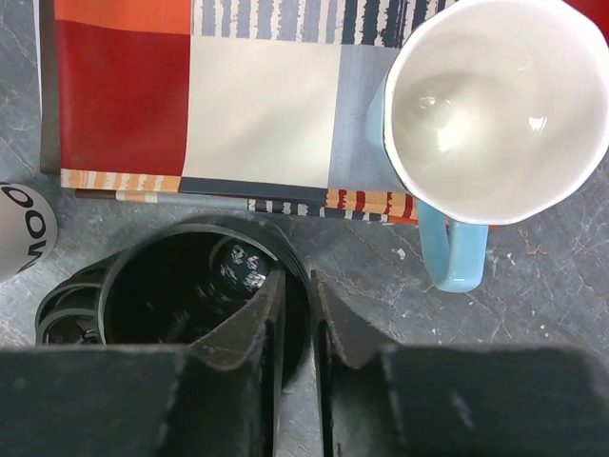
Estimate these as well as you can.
the light-blue mug seen at x=495, y=104 camera depth: 8 inches.
the patchwork mat seen at x=257, y=104 distance from viewpoint: 10 inches.
range to the glossy black cup seen at x=170, y=286: 8 inches.
